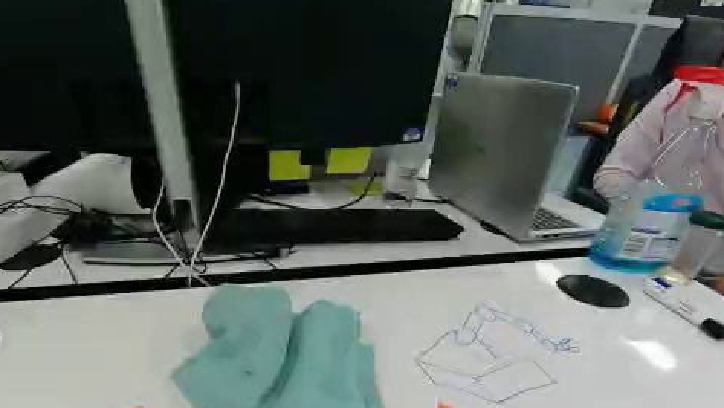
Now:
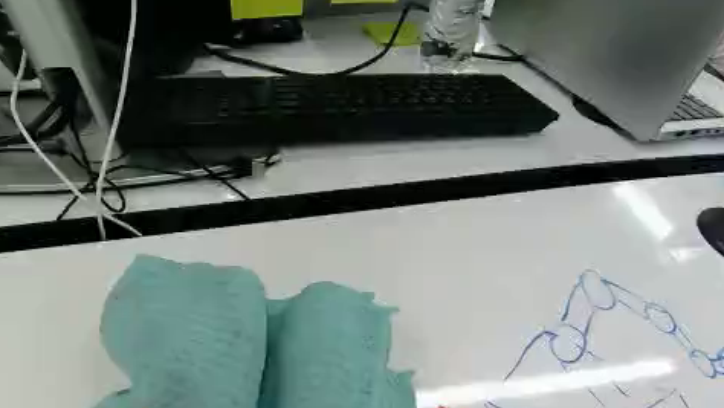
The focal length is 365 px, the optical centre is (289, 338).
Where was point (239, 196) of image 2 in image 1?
[273, 267]
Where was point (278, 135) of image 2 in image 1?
[295, 238]
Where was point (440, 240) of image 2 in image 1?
[392, 290]
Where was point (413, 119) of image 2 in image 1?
[375, 230]
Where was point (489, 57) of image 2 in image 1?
[427, 200]
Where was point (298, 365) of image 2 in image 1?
[309, 331]
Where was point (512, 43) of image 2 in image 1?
[442, 193]
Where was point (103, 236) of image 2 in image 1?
[189, 287]
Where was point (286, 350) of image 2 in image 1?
[302, 326]
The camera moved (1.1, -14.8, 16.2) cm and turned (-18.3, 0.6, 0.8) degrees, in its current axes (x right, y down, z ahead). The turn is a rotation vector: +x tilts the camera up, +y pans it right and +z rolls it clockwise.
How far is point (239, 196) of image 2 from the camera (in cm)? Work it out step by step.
Same point in image 1: (273, 267)
Lens distortion: small
With the camera's turn undone = (273, 267) rotated by (18.3, -0.6, -0.8) degrees = (265, 133)
Shift in y = 133 - 196 = -63 px
Pixels from centre = 133 - 338 = -205 px
Depth = (focal length * move down - pixels from centre * move ahead) / shift = (365 * (-14.8) - (-205) * 16.2) / (-63) = (-5402 - (-3321)) / (-63) = -2081 / (-63) = 33.0 cm
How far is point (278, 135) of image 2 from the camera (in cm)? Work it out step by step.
Same point in image 1: (295, 238)
Lens distortion: small
With the camera's turn undone = (295, 238) rotated by (18.3, -0.6, -0.8) degrees = (289, 95)
Shift in y = 95 - 135 = -40 px
Pixels from centre = 95 - 338 = -243 px
Depth = (focal length * move down - pixels from centre * move ahead) / shift = (365 * (-14.8) - (-243) * 16.2) / (-40) = (-5402 - (-3936.6)) / (-40) = -1465.4 / (-40) = 36.6 cm
